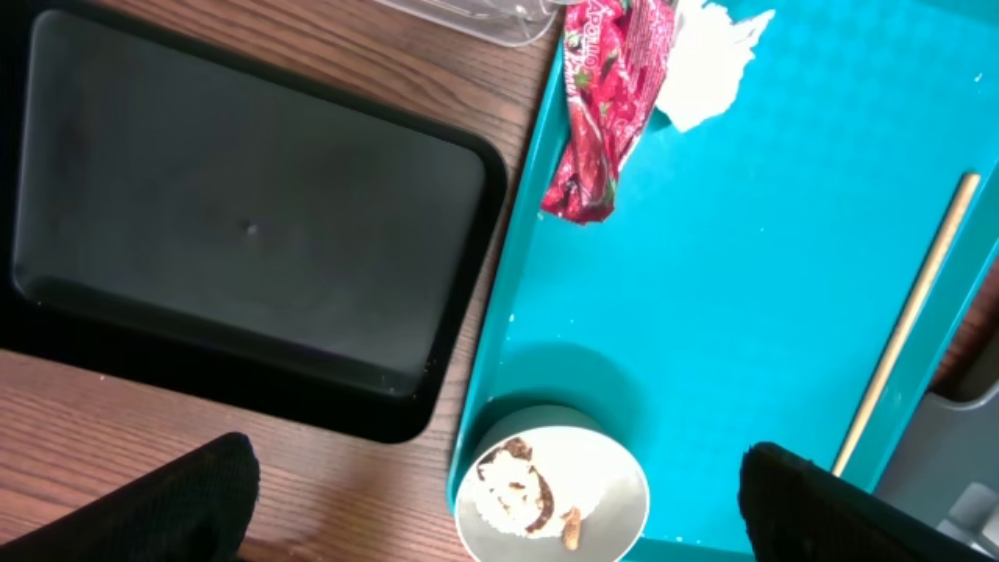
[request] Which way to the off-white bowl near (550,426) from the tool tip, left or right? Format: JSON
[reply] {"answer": "right"}
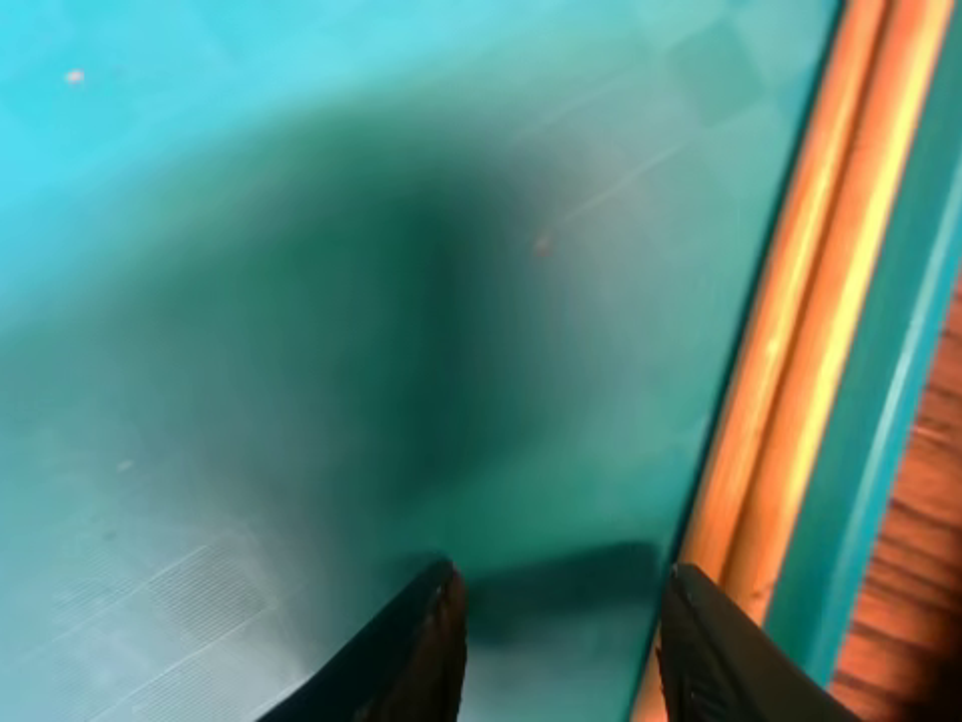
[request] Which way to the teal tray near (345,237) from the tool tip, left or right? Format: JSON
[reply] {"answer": "left"}
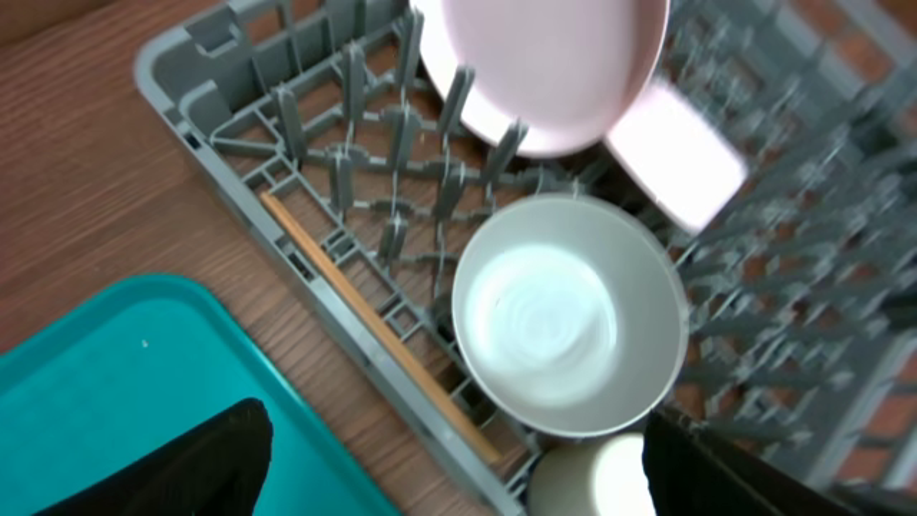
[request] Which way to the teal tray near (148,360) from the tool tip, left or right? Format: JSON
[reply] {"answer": "left"}
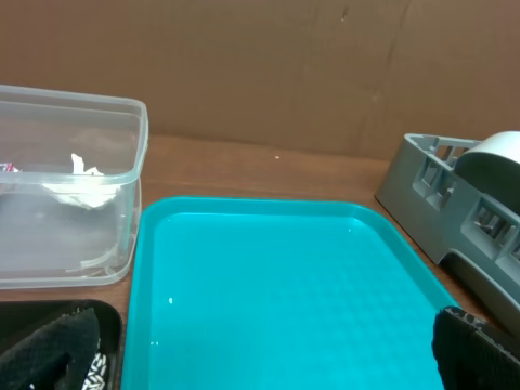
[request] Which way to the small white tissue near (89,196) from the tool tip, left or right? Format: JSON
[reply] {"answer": "left"}
